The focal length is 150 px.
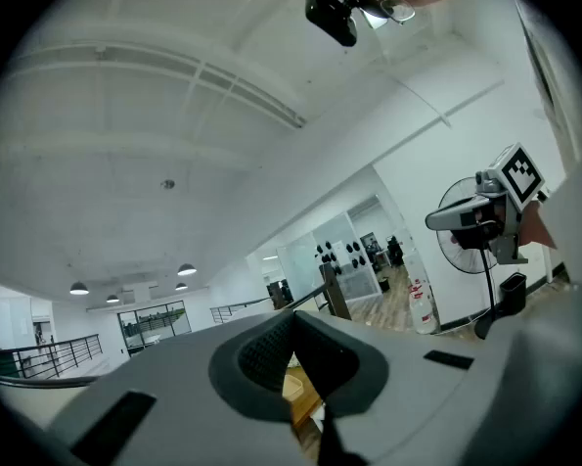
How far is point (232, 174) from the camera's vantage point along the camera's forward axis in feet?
9.291

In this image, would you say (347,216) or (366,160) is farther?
(347,216)

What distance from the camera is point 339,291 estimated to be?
2.023 meters

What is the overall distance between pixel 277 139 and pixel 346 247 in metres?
2.999

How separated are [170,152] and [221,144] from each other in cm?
83.2

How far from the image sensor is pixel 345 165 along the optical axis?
1.758 m

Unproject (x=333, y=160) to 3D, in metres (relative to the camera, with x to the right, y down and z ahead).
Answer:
(0.569, -0.995, 1.861)

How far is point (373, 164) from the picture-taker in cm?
162.9

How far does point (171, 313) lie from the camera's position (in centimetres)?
456.7

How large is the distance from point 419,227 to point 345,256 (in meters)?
2.494

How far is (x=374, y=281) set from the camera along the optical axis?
329.7cm

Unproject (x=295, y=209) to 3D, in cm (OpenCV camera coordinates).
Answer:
(7.7, -37.8, 230.0)

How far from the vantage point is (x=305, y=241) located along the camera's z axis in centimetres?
462.4

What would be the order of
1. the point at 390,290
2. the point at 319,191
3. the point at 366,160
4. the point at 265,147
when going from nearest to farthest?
the point at 366,160, the point at 319,191, the point at 265,147, the point at 390,290

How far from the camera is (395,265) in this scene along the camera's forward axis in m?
4.210

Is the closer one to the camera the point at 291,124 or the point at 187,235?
the point at 291,124

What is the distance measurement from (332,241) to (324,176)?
94.64 inches
